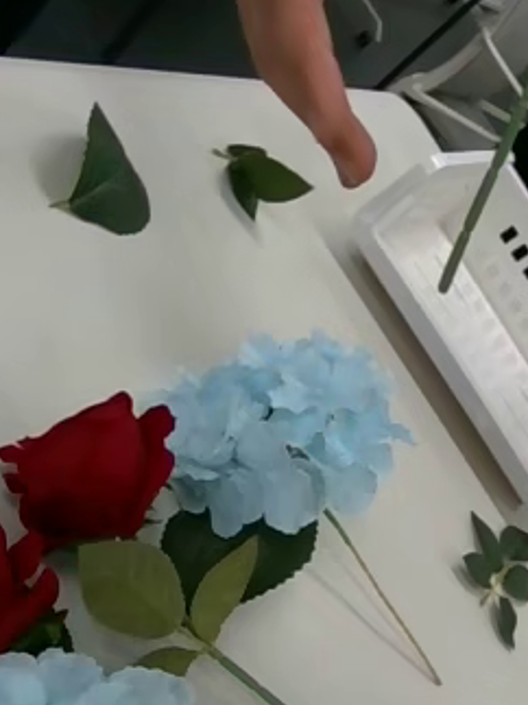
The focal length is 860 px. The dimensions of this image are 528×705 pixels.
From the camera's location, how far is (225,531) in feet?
1.576

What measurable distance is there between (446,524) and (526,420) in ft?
0.875

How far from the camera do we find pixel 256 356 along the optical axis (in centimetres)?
53.9

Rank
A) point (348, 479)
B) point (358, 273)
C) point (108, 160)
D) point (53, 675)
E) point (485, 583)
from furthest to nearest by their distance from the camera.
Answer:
1. point (358, 273)
2. point (485, 583)
3. point (108, 160)
4. point (348, 479)
5. point (53, 675)

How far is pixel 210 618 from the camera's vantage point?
0.423 m

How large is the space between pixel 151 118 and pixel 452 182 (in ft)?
1.097

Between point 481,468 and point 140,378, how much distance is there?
0.398 metres

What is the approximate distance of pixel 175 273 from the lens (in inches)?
25.00

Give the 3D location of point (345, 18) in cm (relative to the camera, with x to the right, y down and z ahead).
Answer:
(33.4, -132.6, 358.5)

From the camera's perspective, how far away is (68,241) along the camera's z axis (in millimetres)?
575

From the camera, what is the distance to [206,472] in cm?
48.1

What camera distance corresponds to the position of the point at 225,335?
2.088 ft

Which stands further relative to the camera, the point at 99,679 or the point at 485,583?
the point at 485,583

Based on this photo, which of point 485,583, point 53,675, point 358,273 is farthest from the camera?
point 358,273

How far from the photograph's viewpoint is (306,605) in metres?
0.539

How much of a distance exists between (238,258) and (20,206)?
0.643 ft

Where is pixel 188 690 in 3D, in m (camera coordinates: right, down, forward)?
(-0.029, 0.130, 0.320)

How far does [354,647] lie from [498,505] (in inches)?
11.84

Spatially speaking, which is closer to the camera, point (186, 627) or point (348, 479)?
point (186, 627)

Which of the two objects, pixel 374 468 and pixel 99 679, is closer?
pixel 99 679

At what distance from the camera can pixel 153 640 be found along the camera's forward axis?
0.445 meters

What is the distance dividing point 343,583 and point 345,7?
11.271 feet

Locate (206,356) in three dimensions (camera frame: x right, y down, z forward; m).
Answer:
(-0.040, 0.004, 0.607)
